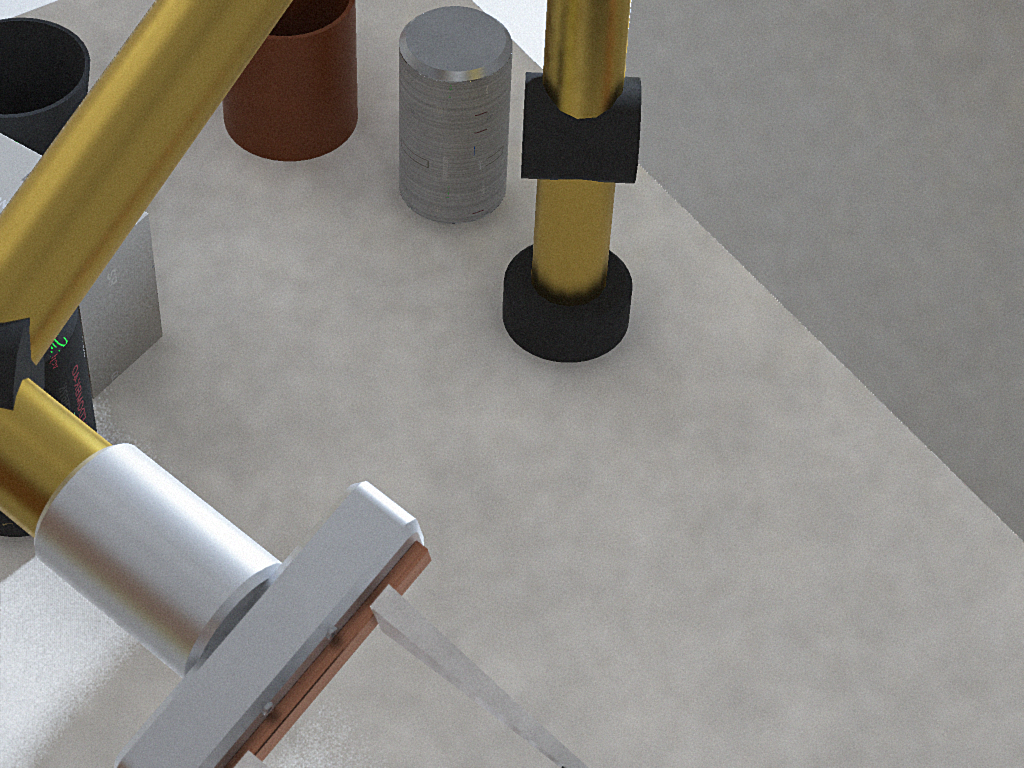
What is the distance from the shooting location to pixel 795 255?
6.071 ft

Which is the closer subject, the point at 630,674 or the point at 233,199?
the point at 630,674

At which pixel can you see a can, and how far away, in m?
(454, 113), 1.329 m

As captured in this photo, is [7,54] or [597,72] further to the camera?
[7,54]

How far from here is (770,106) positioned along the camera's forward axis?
5.876 ft

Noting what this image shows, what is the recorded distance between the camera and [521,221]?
140.6cm

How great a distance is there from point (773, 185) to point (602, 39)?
0.672 metres

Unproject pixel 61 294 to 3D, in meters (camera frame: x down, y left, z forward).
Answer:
(-0.034, 0.169, 0.862)

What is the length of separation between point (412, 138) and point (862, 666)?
412mm

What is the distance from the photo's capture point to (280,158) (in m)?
1.432

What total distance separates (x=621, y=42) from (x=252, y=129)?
1.033 feet

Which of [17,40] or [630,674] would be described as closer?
[630,674]

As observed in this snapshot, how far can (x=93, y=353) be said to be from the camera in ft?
4.185

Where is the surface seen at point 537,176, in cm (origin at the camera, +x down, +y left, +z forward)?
(-11.1, -1.4, 123.3)

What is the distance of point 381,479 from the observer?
1.268 meters

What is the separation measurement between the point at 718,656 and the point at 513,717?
0.422 m

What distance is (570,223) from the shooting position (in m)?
1.263

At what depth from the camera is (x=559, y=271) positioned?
4.241ft
